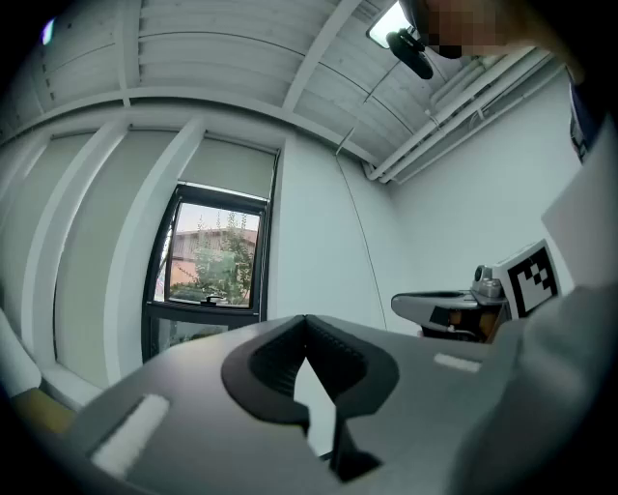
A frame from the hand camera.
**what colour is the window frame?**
Dark grey or black

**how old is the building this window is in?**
Can't tell the building's age from a photo.

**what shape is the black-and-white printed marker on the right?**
It's a square with a blocky pattern inside.

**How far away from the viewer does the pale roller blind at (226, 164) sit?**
Maybe 103.8 cm.

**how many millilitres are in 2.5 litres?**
2.5 litres is 2500 millilitres.

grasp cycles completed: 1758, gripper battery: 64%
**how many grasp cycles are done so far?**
1758 grasp cycles have been completed.

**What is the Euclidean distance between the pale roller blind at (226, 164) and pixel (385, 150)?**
I'd say 187.0 cm.

